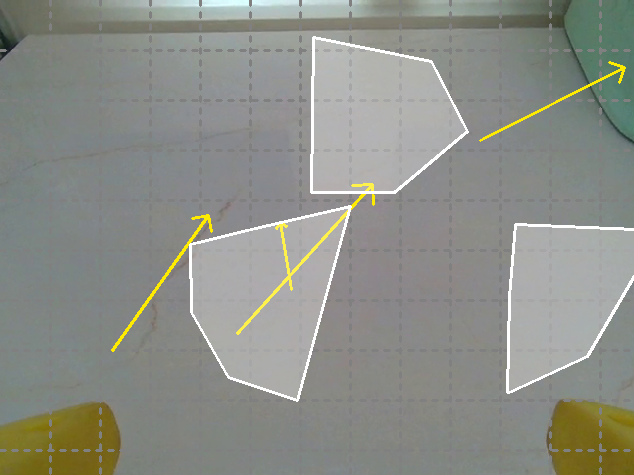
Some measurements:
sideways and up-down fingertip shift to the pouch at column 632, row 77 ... right by 0.181 metres, up by 0.061 metres
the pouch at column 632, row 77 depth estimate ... 0.256 metres
